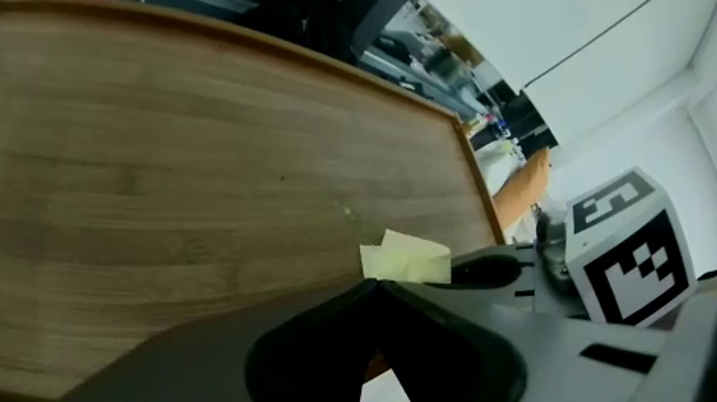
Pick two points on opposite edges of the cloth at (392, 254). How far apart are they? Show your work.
Real span ≈ 7.6 cm
Endpoints: (360, 252), (451, 260)
Span in pixels = sqrt((451 - 360)^2 + (260 - 252)^2) = 91 px
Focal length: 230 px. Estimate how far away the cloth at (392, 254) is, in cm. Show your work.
Distance from the camera = focal length * real span / span in pixels = 230 * 7.6 / 91 = 19.2 cm
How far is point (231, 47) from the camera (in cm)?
17.7
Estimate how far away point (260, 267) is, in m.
0.134
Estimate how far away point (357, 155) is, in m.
0.228
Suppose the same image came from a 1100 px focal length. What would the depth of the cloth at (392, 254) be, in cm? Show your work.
Distance from the camera = focal length * real span / span in pixels = 1100 * 7.6 / 91 = 91.9 cm
